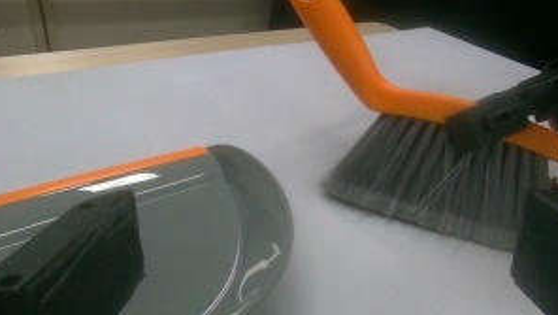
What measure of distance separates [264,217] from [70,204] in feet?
0.34

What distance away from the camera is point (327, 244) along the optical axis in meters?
0.23

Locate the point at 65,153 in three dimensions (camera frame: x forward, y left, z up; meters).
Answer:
(0.265, 0.137, 0.002)

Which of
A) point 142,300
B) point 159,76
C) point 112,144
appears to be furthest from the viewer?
point 159,76

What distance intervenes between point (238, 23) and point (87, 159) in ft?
5.15

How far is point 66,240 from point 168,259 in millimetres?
139

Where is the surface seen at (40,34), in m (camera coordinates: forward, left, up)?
(1.300, 0.740, 0.379)

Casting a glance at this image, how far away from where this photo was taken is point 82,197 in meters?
0.23

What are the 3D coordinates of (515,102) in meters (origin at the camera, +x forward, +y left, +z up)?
(0.219, -0.127, 0.029)

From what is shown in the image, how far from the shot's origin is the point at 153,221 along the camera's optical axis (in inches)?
8.67

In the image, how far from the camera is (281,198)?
0.707 ft

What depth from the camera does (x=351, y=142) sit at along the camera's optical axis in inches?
12.91

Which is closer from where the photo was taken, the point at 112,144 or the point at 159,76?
the point at 112,144

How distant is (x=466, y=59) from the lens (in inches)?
22.75

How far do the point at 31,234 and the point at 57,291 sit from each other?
0.16 m

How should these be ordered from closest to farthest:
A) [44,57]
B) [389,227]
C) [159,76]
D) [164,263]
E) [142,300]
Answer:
[142,300] < [164,263] < [389,227] < [159,76] < [44,57]

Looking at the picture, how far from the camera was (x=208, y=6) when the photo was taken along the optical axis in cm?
161.8

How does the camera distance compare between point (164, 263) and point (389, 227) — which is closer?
point (164, 263)

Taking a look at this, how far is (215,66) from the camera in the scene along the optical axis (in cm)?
41.6

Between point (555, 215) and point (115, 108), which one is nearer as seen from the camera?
point (555, 215)

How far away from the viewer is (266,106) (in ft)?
1.18

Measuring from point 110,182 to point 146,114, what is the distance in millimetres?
93

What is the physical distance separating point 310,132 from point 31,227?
0.20 metres
